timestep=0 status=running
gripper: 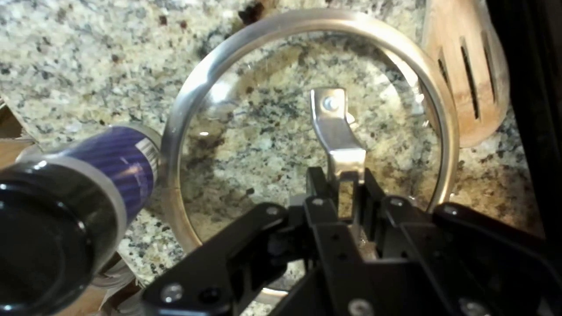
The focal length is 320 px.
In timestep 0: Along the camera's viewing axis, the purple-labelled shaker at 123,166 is 0.132 metres out.
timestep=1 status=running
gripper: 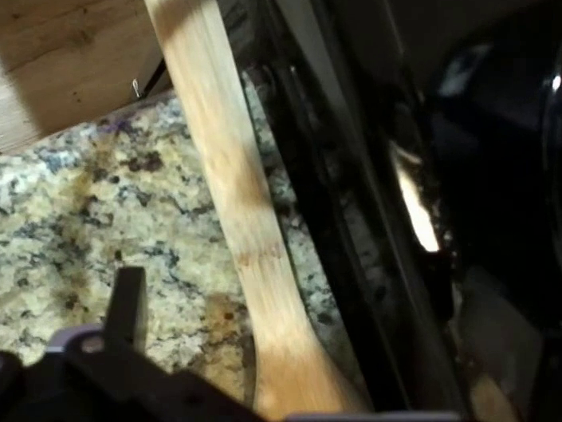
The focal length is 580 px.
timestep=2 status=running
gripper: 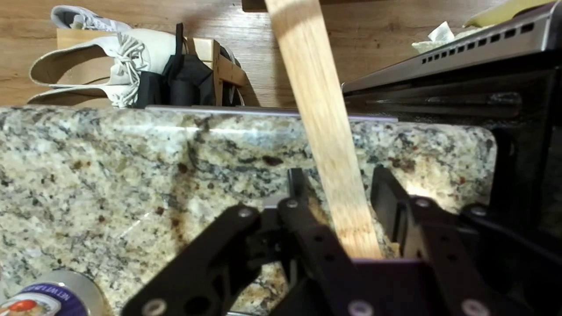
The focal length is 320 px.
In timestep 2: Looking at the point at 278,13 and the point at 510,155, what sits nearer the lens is the point at 278,13.
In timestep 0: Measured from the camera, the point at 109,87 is 0.181 metres away.
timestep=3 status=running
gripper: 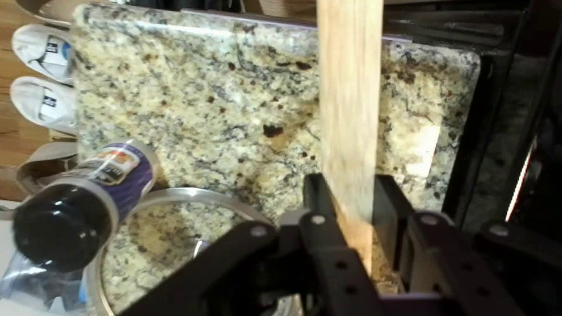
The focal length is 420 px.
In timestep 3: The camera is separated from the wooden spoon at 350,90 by 0.152 metres.
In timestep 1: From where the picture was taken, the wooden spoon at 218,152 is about 0.207 metres away.
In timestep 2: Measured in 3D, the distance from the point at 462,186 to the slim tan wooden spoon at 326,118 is 0.084 metres.
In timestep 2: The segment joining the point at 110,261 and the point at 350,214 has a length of 0.138 metres.
